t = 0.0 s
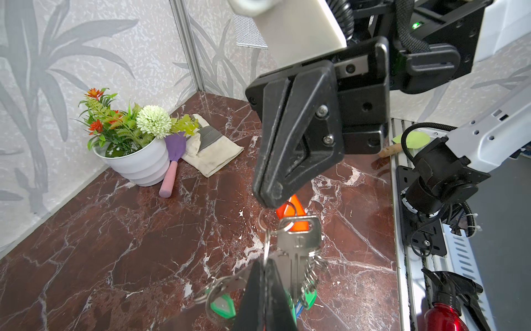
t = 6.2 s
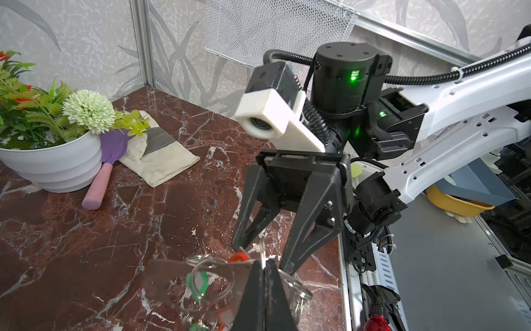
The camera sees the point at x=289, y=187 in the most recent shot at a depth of 0.20 m.
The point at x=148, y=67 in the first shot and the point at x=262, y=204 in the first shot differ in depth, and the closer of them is the point at x=262, y=204 in the first shot.
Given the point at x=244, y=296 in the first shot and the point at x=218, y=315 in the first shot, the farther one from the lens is the point at x=218, y=315 in the first shot.
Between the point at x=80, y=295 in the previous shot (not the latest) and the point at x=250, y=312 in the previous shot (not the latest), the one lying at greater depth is the point at x=80, y=295 in the previous shot (not the latest).
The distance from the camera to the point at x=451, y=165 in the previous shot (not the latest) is 0.29 m.
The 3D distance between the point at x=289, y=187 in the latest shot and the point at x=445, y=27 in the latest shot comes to 0.60 m.
